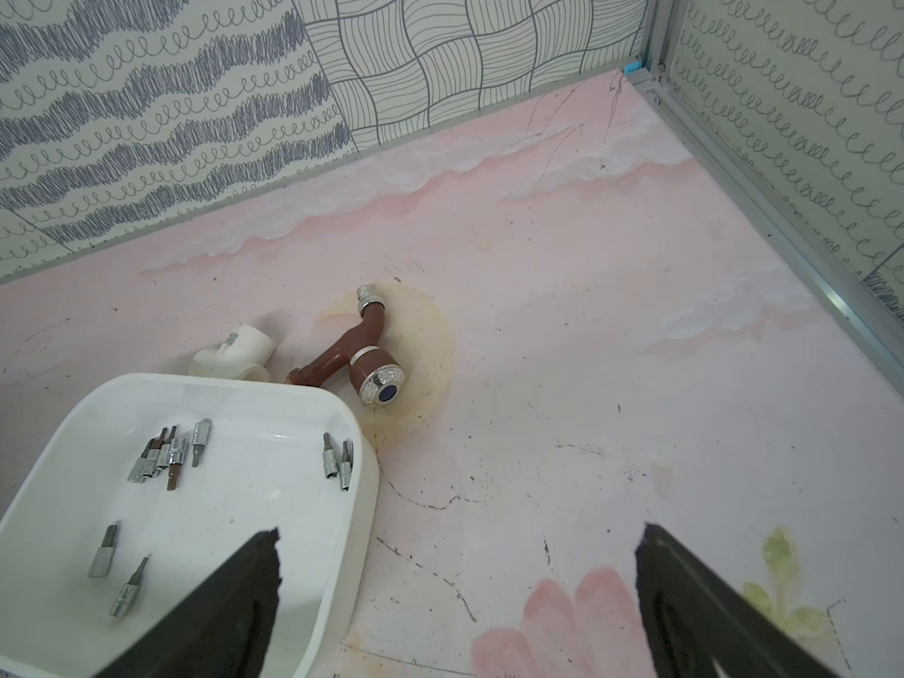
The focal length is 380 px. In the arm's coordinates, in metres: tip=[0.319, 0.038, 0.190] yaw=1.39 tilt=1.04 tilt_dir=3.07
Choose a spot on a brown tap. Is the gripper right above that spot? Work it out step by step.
Brown tap: pixel (367, 359)
Spot straight below the gripper: (506, 574)
Error right in the image ~ -0.095 m
Error up in the image ~ 0.132 m
Image right, in the arm's axes = (cos(yaw), sin(yaw)) = (cos(1.39), sin(1.39)) = (0.180, 0.984)
Image up, in the arm's axes = (-sin(yaw), cos(yaw)) = (-0.984, 0.180)
Move = error right * image right + error up * image up = -0.095 * (0.180, 0.984) + 0.132 * (-0.984, 0.180) = (-0.147, -0.070) m
Goal = tip + move = (0.319, 0.038) + (-0.147, -0.070) = (0.172, -0.032) m
Distance to move = sqrt((-0.147)**2 + (-0.070)**2) = 0.163 m
Lined up (within 0.02 m)? 0.163 >= 0.02, so no
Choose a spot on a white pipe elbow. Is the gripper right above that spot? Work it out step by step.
White pipe elbow: pixel (236, 352)
Spot straight below the gripper: (506, 574)
Error right in the image ~ -0.214 m
Error up in the image ~ 0.148 m
Image right, in the arm's axes = (cos(yaw), sin(yaw)) = (cos(1.39), sin(1.39)) = (0.180, 0.984)
Image up, in the arm's axes = (-sin(yaw), cos(yaw)) = (-0.984, 0.180)
Move = error right * image right + error up * image up = -0.214 * (0.180, 0.984) + 0.148 * (-0.984, 0.180) = (-0.184, -0.184) m
Goal = tip + move = (0.319, 0.038) + (-0.184, -0.184) = (0.135, -0.146) m
Distance to move = sqrt((-0.184)**2 + (-0.184)**2) = 0.260 m
Lined up (within 0.02 m)? 0.260 >= 0.02, so no
